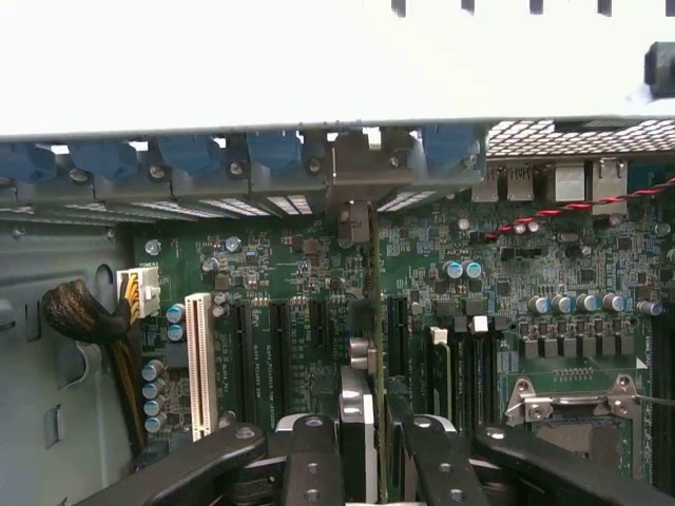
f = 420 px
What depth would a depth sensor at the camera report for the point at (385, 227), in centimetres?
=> Along the camera's viewing axis, the point at (385, 227) is 21.9 centimeters out.
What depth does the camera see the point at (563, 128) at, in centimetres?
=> The distance between the lens and the point at (563, 128) is 9.2 centimeters.
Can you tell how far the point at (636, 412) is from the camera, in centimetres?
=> From where the picture was taken, the point at (636, 412) is about 22.4 centimeters away.
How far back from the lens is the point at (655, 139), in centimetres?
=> Relative to the camera, the point at (655, 139) sits at a depth of 16.2 centimeters.
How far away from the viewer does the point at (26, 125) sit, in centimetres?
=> The image puts the point at (26, 125) at a depth of 6.7 centimeters.
